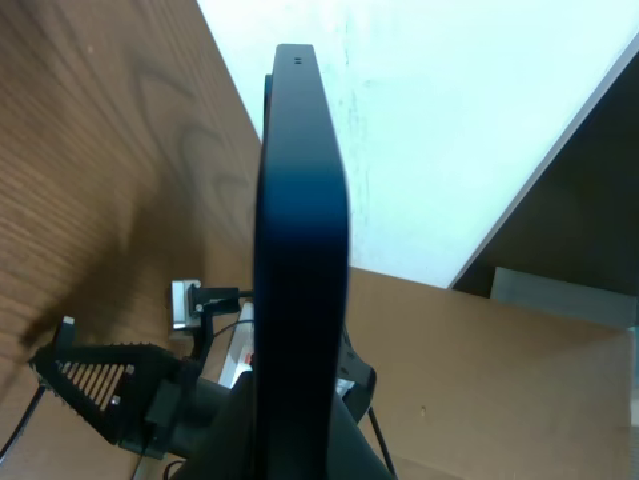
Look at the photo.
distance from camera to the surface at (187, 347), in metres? 0.53
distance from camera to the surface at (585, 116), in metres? 0.43
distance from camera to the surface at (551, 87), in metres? 0.40
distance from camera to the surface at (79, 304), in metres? 0.33
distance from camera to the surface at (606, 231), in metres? 1.00
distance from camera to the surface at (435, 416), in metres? 1.01
